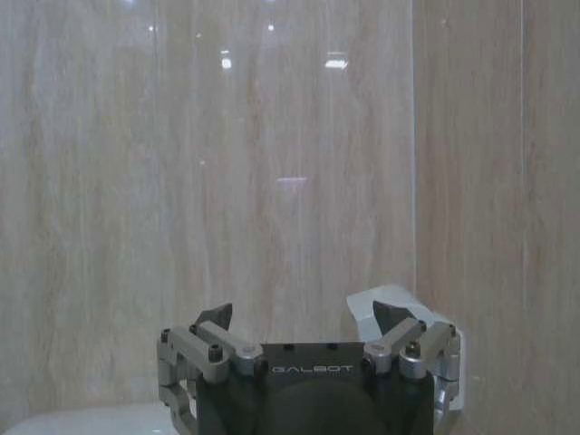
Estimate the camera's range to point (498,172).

359 millimeters.

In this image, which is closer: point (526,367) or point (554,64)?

Point (554,64).

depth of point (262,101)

536 millimeters.

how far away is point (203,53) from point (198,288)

322 millimeters.

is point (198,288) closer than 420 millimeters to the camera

No.

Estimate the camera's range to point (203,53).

535 millimeters.

